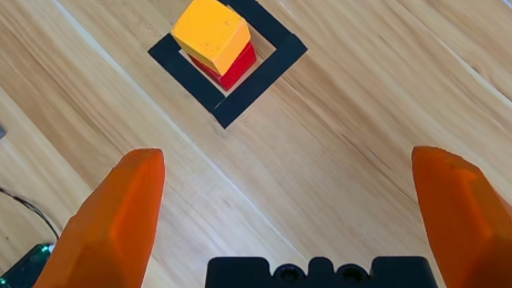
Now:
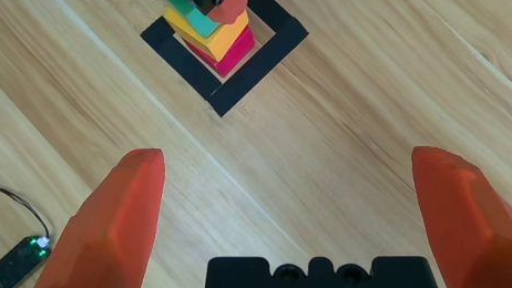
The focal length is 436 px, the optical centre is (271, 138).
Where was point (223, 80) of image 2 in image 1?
[226, 93]
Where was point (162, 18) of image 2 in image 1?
[169, 35]
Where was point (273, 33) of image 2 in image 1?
[273, 49]
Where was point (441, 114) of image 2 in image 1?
[434, 124]
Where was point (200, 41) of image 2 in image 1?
[204, 56]
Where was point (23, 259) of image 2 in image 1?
[35, 266]
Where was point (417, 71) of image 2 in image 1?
[410, 84]
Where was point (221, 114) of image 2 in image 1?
[224, 126]
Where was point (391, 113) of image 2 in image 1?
[387, 124]
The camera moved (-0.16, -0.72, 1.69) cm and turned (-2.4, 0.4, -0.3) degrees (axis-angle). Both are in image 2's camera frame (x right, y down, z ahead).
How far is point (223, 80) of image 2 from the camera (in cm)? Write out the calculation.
Match in image 1: (226, 93)
Lens distortion: small
Without the rotation = (226, 93) rotated by (2.4, -0.4, 0.3) degrees = (223, 74)
Shift in y = 74 − 80 = -6 px, too small to triangulate
Estimated depth ≈ 36.5 cm
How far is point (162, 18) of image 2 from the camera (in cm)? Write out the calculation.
Match in image 1: (169, 35)
Lens distortion: small
Without the rotation = (169, 35) rotated by (2.4, -0.4, 0.3) degrees = (165, 15)
Shift in x = 165 − 162 = 3 px, too small to triangulate
Estimated depth ≈ 37.4 cm
